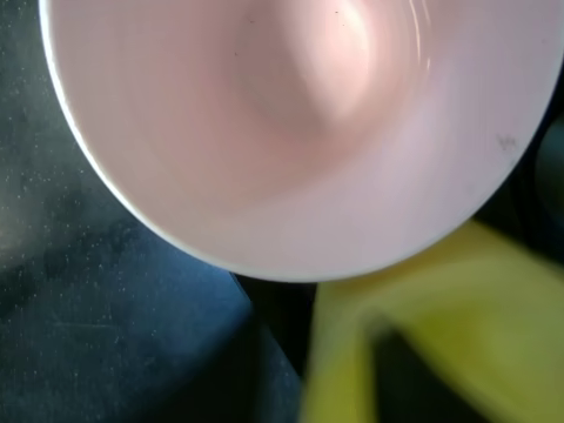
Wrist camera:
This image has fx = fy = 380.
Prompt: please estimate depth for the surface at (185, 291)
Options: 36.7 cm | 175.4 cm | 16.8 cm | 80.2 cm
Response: 16.8 cm

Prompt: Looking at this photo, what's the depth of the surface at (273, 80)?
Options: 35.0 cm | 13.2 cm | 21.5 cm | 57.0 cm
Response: 13.2 cm

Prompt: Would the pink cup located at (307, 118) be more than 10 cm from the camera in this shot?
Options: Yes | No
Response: Yes

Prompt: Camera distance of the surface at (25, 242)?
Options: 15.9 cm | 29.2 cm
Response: 15.9 cm

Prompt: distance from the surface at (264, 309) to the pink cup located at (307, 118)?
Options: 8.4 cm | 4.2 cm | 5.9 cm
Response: 8.4 cm

